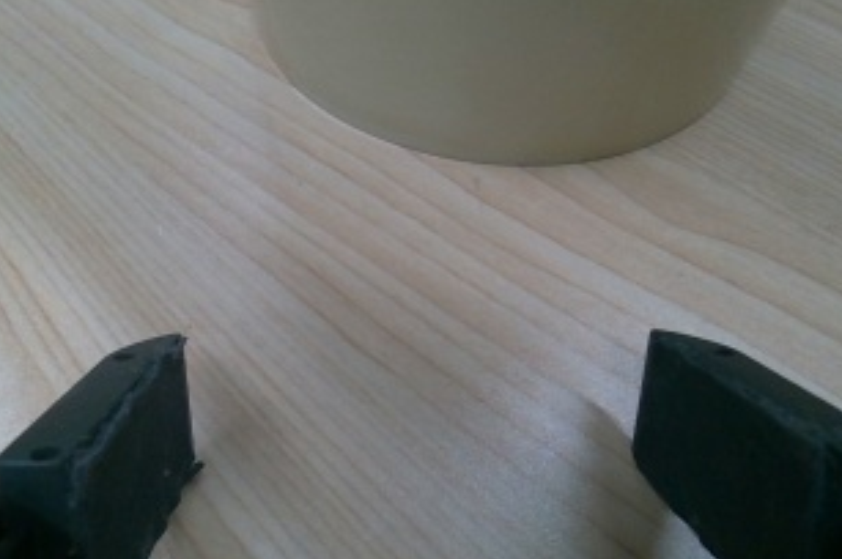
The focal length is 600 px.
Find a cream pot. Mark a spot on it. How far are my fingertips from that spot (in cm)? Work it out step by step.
Where the fingertips would meet: at (407, 368), depth ≈ 11.2 cm
Cream pot: at (522, 69), depth ≈ 11.4 cm
Forward = object depth − fingertip depth = 11.4 − 11.2 = 0.2 cm
Right of the fingertips ≈ 2.2 cm
Down from the fingertips ≈ -5.7 cm
Total distance = √(forward² + right² + down²) = √(0.2² + 2.2² + (-5.7)²) = 6.1 cm
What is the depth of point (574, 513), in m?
0.098
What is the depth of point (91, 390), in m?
0.071
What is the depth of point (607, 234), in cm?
12.6
